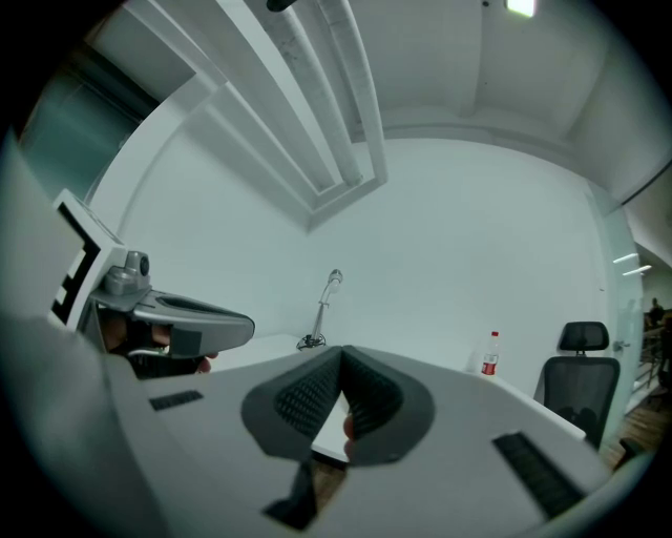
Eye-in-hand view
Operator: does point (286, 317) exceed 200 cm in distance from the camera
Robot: No
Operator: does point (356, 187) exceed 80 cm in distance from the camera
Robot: Yes
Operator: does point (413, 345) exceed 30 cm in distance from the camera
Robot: Yes
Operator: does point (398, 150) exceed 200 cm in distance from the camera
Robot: No
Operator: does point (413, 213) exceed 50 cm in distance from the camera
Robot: Yes
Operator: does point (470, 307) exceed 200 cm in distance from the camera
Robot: No
